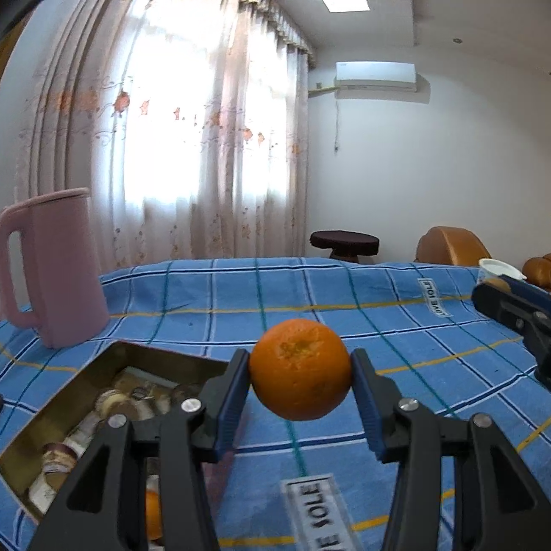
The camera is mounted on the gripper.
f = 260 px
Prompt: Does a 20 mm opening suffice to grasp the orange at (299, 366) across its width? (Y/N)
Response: N.

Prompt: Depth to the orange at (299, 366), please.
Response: About 0.098 m.

